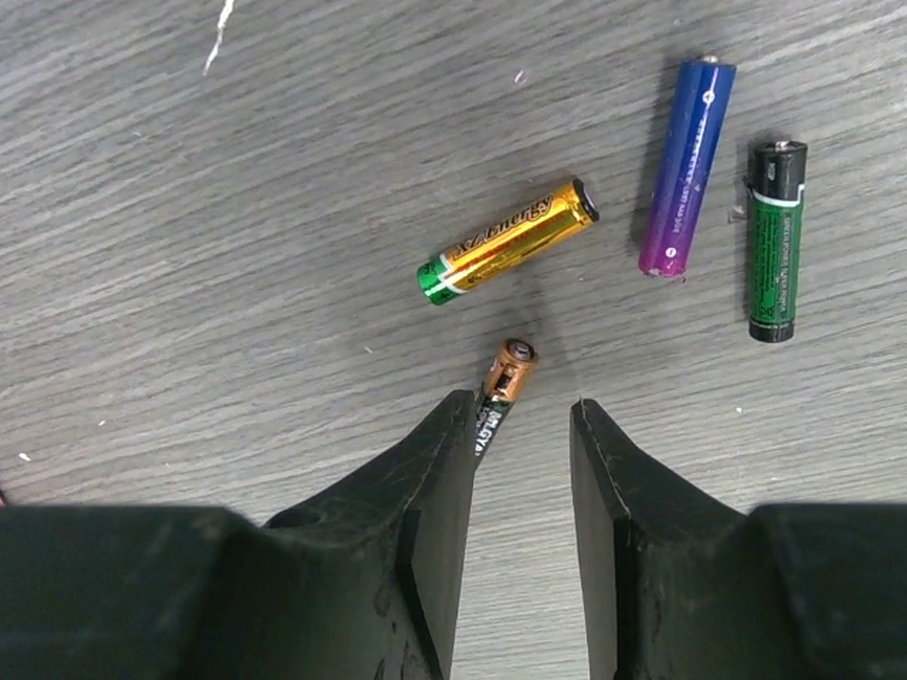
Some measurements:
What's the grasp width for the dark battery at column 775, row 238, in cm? Something like 1.0 centimeters.
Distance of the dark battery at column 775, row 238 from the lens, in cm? About 12.5 centimeters.
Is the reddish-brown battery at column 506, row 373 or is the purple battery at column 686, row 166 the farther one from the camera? The reddish-brown battery is more distant.
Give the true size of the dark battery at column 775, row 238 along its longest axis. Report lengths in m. It's 0.043 meters long.
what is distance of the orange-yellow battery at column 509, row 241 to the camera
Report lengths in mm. That's 132 millimeters.
